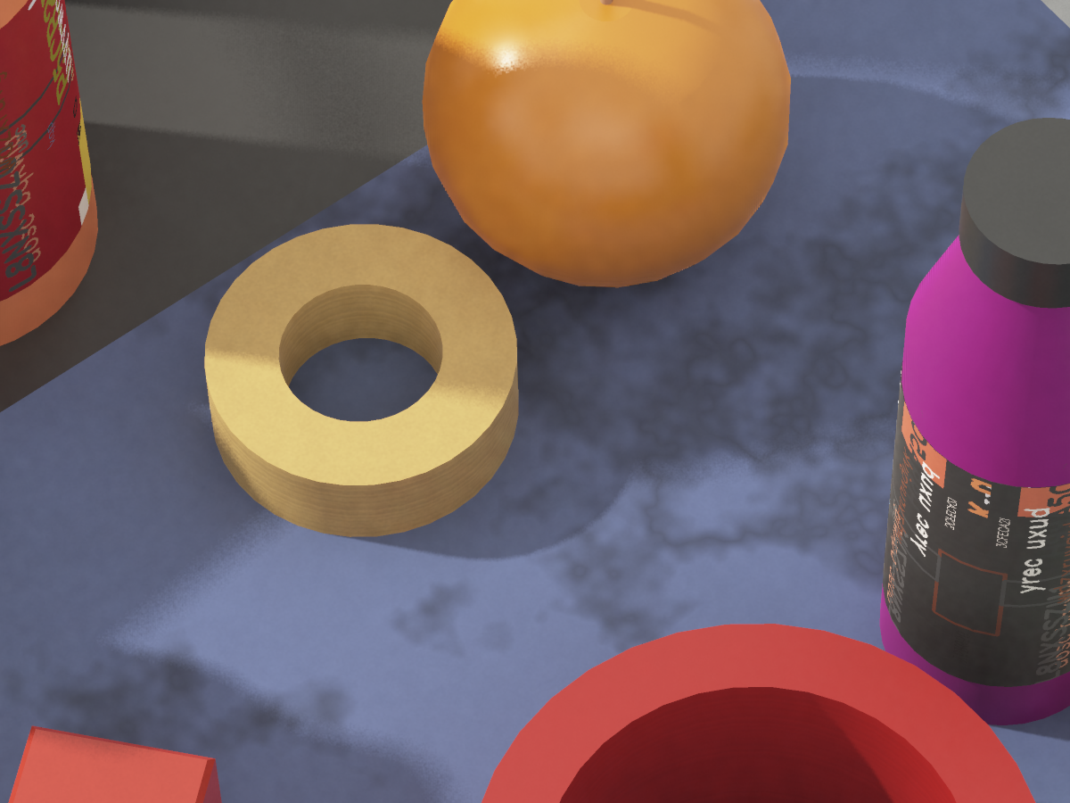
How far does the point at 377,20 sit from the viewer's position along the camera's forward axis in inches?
39.68

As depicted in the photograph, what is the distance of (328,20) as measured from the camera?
1.008 m

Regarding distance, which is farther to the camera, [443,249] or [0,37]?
[443,249]

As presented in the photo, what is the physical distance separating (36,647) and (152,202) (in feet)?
0.347

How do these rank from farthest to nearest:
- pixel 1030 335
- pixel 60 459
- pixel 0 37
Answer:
1. pixel 60 459
2. pixel 0 37
3. pixel 1030 335

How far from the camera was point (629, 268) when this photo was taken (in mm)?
939

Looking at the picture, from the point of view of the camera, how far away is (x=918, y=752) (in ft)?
2.814

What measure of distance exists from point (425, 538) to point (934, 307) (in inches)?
5.76

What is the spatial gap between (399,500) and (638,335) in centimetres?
6.6

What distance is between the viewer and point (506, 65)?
0.925m

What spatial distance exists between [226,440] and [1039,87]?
7.41 inches

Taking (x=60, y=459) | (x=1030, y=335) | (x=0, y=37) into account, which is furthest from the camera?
(x=60, y=459)

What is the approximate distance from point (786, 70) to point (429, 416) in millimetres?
98

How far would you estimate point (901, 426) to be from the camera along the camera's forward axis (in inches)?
33.86

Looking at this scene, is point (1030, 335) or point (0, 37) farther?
point (0, 37)

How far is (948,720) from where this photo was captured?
86.1 centimetres

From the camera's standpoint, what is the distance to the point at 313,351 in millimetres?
961

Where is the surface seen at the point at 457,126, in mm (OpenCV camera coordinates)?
(-15, -53, 933)

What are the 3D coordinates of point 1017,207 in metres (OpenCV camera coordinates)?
(0.080, -0.032, 0.804)

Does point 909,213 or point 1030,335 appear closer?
point 1030,335

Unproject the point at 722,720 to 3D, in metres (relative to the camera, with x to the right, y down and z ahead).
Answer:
(0.034, 0.058, 0.875)

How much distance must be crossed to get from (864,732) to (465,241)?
160 millimetres

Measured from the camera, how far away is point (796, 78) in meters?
0.998
